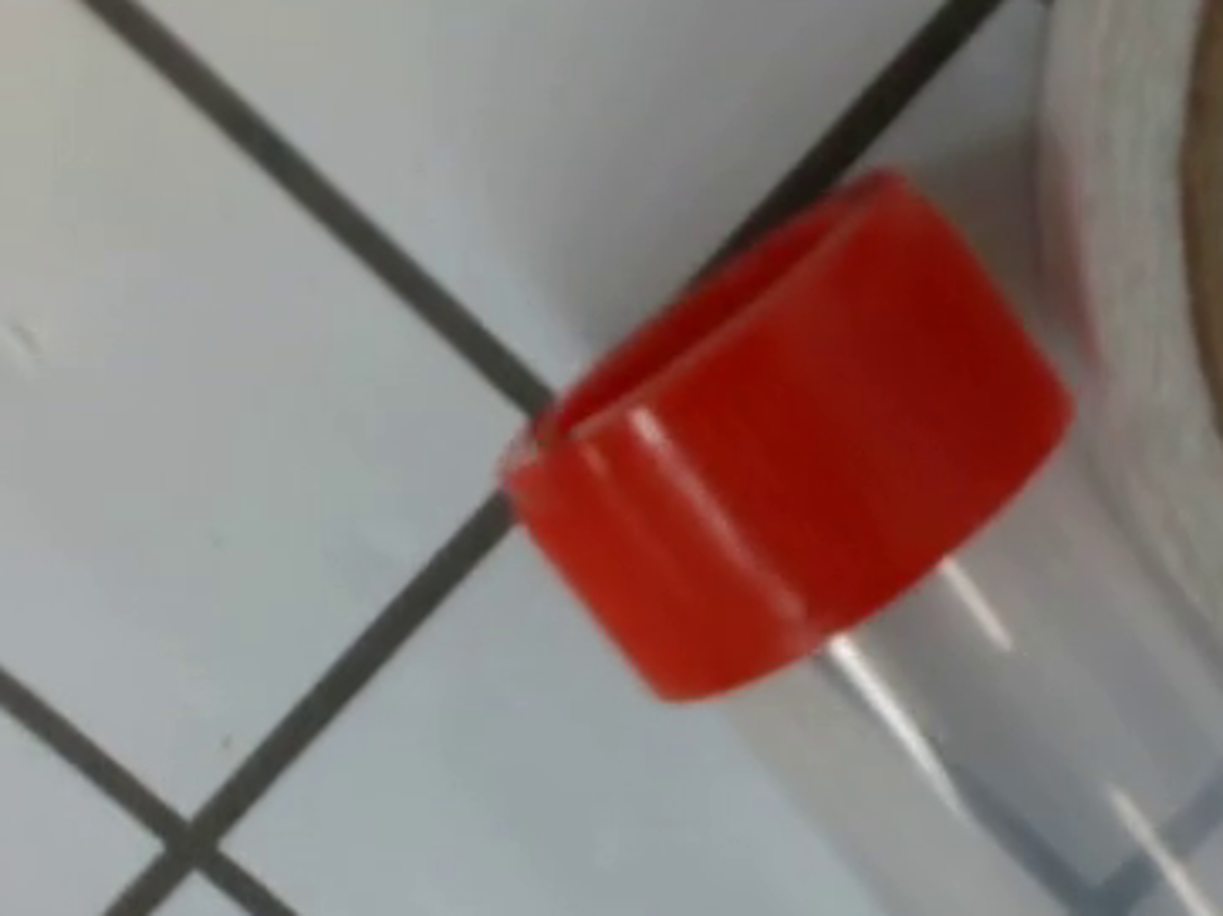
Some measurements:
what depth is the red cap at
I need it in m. ~0.106 m
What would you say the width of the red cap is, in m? ~0.028 m
